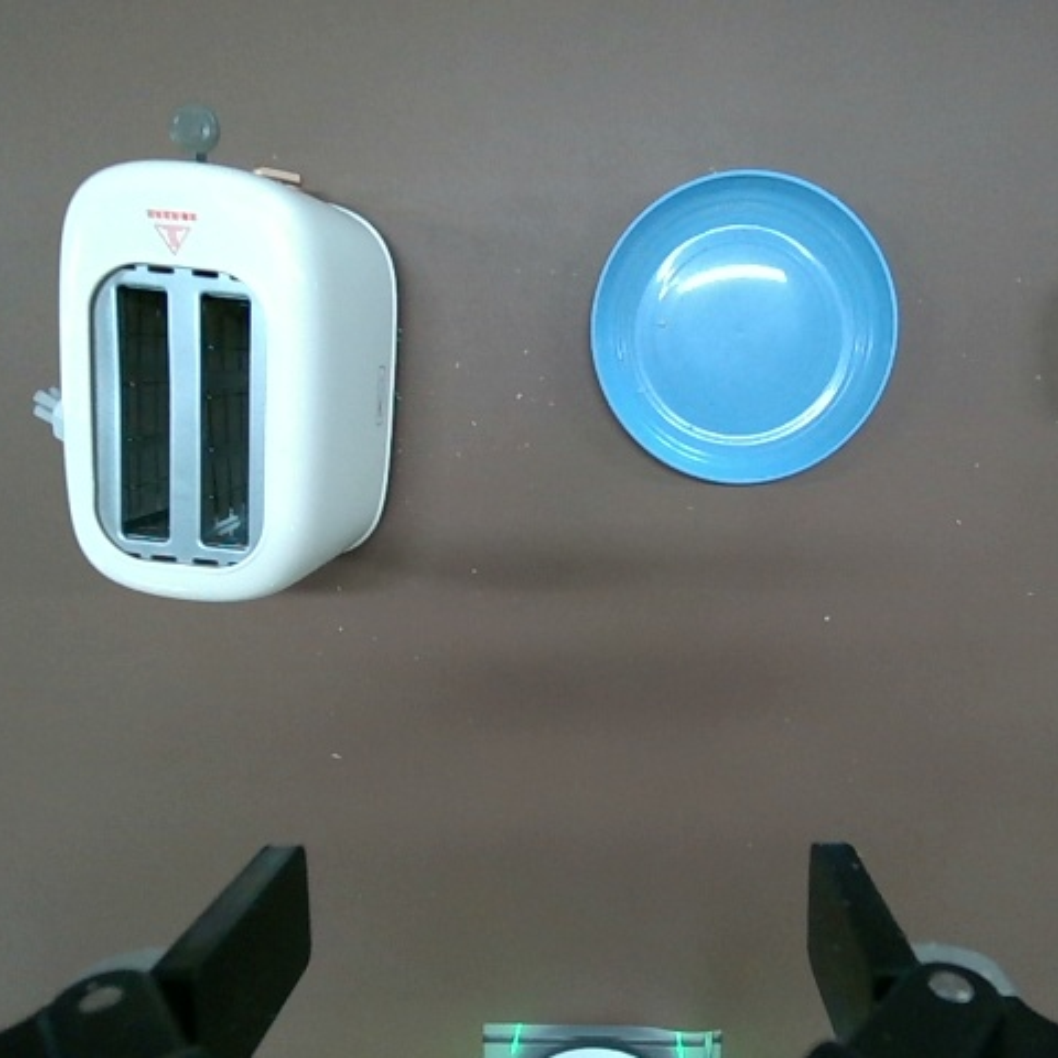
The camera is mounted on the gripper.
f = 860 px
Prompt: Would a ruler show the blue plate as wider than 35 centimeters?
Response: No.

Prompt: Work out how far the blue plate is from the camera's viewpoint.
Response: 56.6 centimeters.

